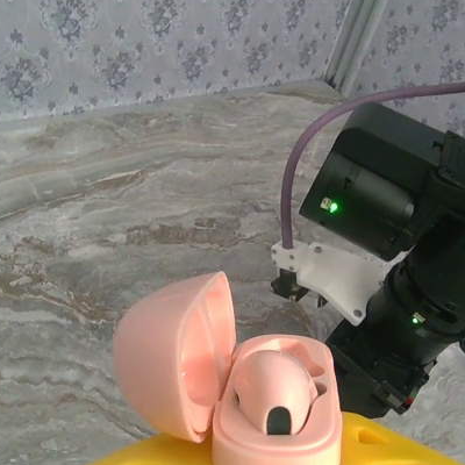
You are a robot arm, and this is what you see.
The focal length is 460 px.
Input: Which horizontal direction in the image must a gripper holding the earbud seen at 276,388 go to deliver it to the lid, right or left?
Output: left
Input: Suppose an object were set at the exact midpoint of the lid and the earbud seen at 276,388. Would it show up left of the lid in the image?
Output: no
